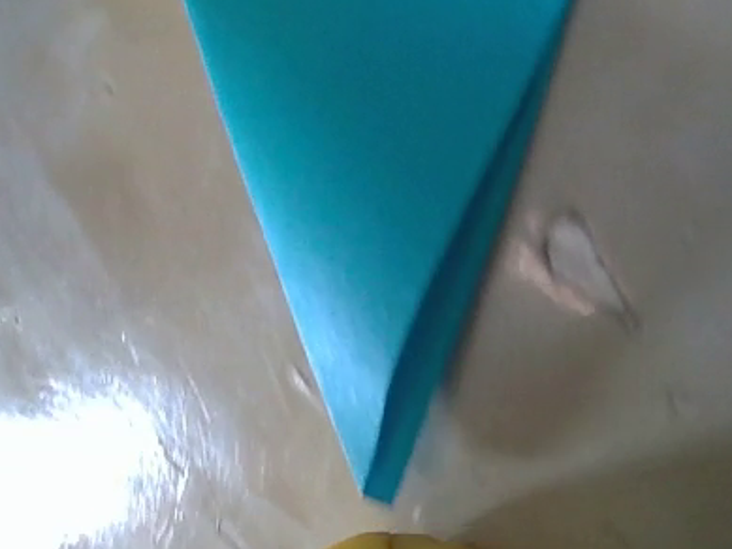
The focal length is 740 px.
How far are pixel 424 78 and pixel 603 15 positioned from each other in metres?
0.018

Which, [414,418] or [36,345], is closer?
[414,418]

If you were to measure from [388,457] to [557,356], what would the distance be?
0.029 meters

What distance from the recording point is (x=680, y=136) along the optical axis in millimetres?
59

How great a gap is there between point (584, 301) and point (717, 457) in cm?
1.8

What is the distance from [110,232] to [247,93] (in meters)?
0.044

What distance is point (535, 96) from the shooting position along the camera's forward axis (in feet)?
0.217

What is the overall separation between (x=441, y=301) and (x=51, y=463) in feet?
0.398

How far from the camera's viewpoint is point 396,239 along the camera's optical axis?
0.079m

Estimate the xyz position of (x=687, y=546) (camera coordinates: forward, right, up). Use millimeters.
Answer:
(69, 31, -26)

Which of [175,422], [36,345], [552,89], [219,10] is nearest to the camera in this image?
[552,89]

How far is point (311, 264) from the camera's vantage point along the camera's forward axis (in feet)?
0.290

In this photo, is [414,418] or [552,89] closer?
[552,89]

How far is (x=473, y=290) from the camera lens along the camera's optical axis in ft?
0.252

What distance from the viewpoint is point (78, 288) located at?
13.2cm

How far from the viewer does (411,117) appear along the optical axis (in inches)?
2.92

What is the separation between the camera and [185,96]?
3.85 inches

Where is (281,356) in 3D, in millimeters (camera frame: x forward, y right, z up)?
(100, -11, -11)

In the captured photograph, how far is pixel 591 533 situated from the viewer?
76mm

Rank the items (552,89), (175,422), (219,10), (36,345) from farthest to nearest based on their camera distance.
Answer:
(36,345)
(175,422)
(219,10)
(552,89)

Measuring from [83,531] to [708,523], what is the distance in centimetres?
13.9

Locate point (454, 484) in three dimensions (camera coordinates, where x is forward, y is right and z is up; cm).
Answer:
(8.6, 1.0, -2.5)
